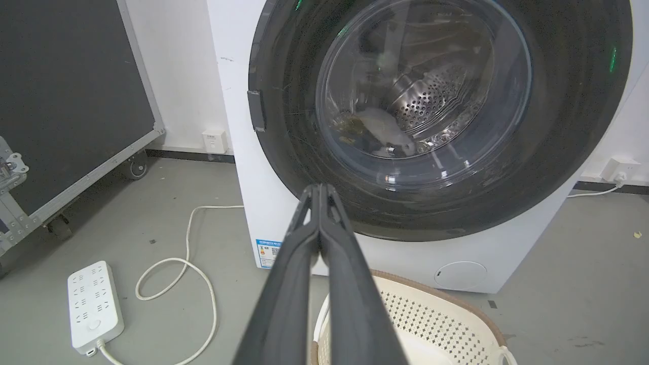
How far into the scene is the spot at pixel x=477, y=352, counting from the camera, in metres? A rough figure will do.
0.44 metres
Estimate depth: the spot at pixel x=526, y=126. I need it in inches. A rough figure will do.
14 inches
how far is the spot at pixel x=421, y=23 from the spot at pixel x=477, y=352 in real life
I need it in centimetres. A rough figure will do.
56 centimetres
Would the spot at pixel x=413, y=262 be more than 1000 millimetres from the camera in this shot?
no
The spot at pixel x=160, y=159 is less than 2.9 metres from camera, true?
yes
